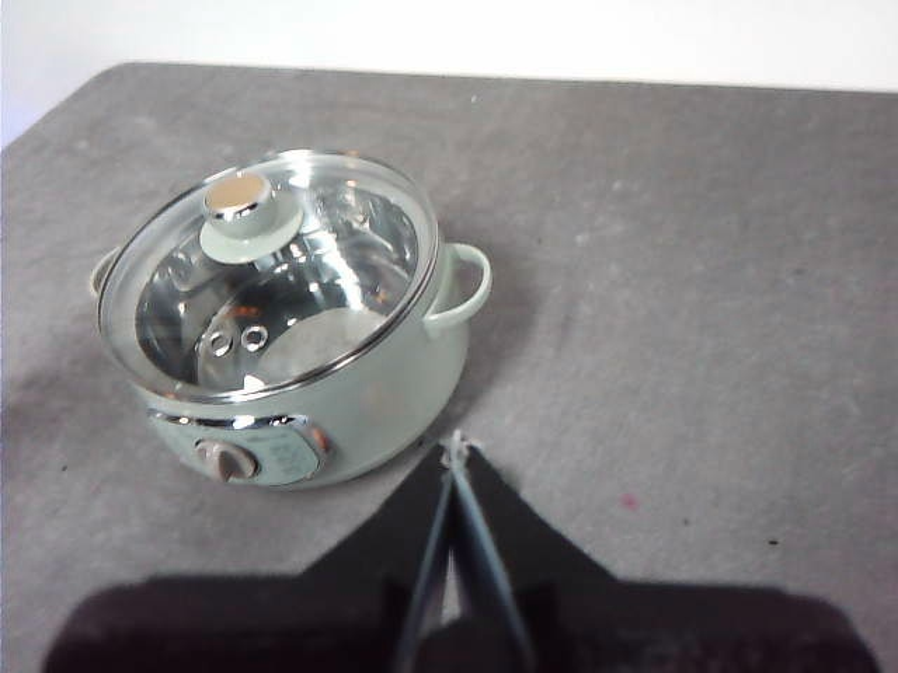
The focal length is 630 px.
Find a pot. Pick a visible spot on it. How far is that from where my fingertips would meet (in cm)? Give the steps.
Where the fingertips would meet: at (459, 456), depth ≈ 13.4 cm
Pot: at (380, 400), depth ≈ 40.7 cm
Ahead = object depth - fingertip depth = 40.7 - 13.4 = 27.3 cm
Right of the fingertips ≈ -5.1 cm
Down from the fingertips ≈ 1.7 cm
Straight-line distance = sqrt(ahead^2 + right^2 + down^2) = sqrt(27.3^2 + (-5.1)^2 + 1.7^2) = 27.8 cm
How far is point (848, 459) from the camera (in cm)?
42.4
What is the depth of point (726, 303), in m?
0.521
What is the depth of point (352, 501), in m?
0.462
